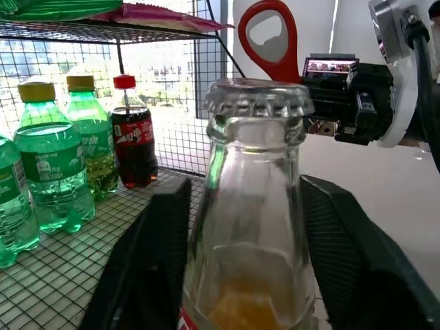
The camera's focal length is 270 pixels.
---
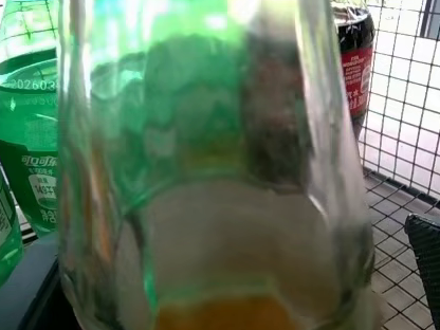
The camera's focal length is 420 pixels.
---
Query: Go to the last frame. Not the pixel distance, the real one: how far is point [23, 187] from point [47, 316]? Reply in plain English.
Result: The distance is about 4.0 inches.
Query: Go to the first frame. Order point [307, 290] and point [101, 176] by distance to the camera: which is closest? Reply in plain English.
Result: Closer: point [307, 290]
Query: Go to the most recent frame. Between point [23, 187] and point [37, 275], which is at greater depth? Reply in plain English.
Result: Point [23, 187] lies farther out.
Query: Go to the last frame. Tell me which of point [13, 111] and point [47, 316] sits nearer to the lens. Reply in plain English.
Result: Pretty sure it's point [47, 316].
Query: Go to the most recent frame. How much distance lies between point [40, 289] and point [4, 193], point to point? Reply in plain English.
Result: 3.8 inches
